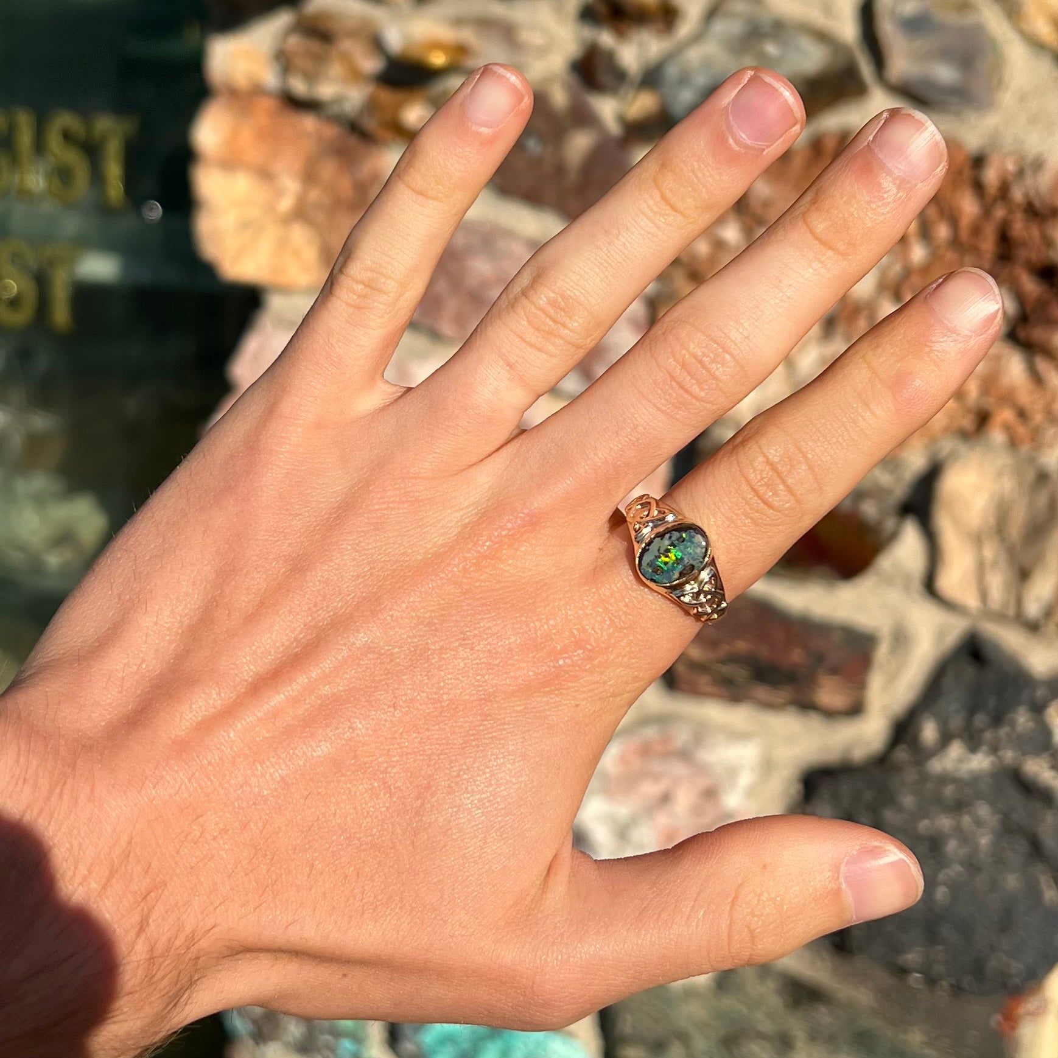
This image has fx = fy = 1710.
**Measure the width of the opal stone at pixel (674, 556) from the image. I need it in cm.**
0.8 cm

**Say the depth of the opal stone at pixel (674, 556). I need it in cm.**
25.8 cm

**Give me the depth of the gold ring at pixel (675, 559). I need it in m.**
0.258 m

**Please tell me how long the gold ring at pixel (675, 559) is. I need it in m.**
0.022 m

